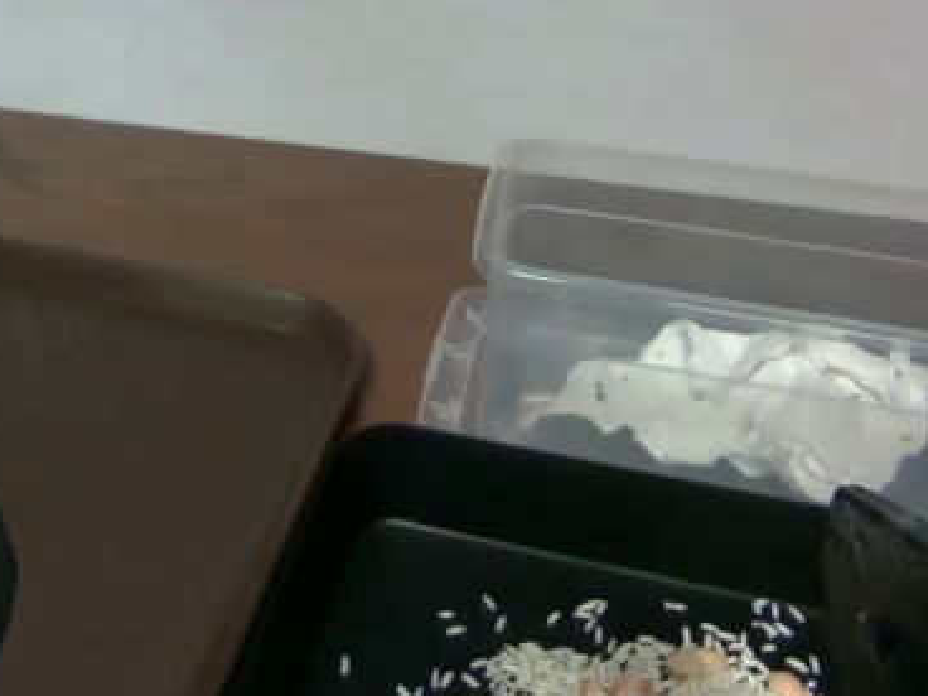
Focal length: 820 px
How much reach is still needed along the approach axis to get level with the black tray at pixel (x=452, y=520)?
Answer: 0.17 meters
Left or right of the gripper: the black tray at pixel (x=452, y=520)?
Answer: Right
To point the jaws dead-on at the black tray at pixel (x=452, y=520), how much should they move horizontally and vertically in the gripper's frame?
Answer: Right: 0.02 meters, down: 0.15 meters
